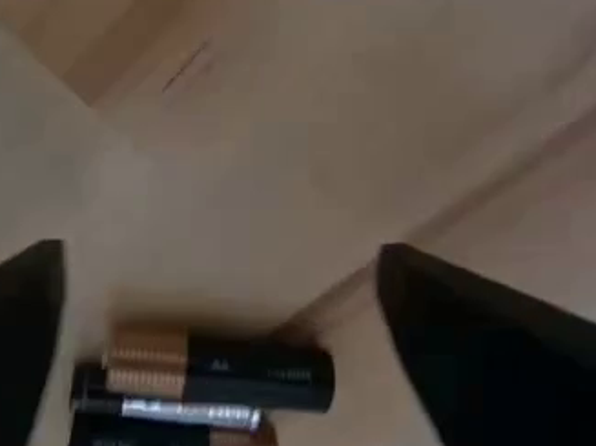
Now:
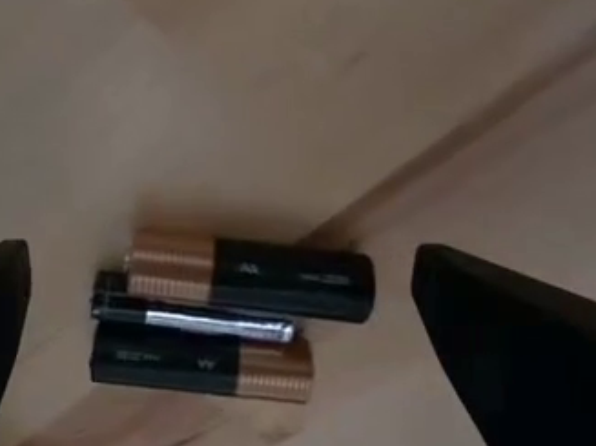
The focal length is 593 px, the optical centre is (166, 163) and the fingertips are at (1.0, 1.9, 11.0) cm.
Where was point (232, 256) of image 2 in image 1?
[204, 353]
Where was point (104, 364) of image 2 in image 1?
out of view
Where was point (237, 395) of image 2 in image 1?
out of view
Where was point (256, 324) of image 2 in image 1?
[225, 414]
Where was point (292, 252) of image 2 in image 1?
[259, 347]
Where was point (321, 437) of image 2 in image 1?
out of view
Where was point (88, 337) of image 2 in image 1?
[66, 428]
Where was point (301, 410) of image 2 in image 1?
out of view
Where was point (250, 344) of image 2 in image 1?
[220, 432]
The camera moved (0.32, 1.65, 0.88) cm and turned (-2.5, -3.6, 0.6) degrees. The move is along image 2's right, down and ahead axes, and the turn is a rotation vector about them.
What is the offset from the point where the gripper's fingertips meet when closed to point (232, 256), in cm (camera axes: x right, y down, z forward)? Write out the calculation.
In image 1: (204, 353)
Lens distortion: small
Corrected for the turn = (204, 353) rotated by (2.5, 3.6, -0.6) degrees = (243, 325)
Shift in y = 325 − 256 = 69 px
Pixels from centre = 325 − 163 = 162 px
Depth = (focal length × move down − pixels from centre × move ahead) / shift = (593 × 1.65 − 162 × 0.88) / 69 = (978.45 − 142.56) / 69 = 835.89 / 69 = 12.1 cm
Right of the camera = (x − centre x) × depth / focal length = (232 − 166) × 12.1 / 593 = 1.3 cm
Down from the camera = (y − centre y) × depth / focal length = (256 − 163) × 12.1 / 593 = 1.9 cm
From the fingertips = (right, down, depth) − fingertips = (1.3, 1.9, 12.1) − (1.0, 1.9, 11.0) = (0.3, 0.0, 1.1) cm
Between the fingers? maybe
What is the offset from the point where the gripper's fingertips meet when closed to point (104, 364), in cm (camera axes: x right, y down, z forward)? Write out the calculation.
In image 1: out of view, so can't triangulate
Depth ≈ 12.8 cm
Right of the camera = (x − centre x) × depth / focal length = (104 − 166) × 12.8 / 593 = -1.3 cm
Down from the camera = (y − centre y) × depth / focal length = (364 − 163) × 12.8 / 593 = 4.3 cm
From the fingertips = (right, down, depth) − fingertips = (-1.3, 4.3, 12.8) − (1.0, 1.9, 11.0) = (-2.3, 2.4, 1.8) cm
Between the fingers? no
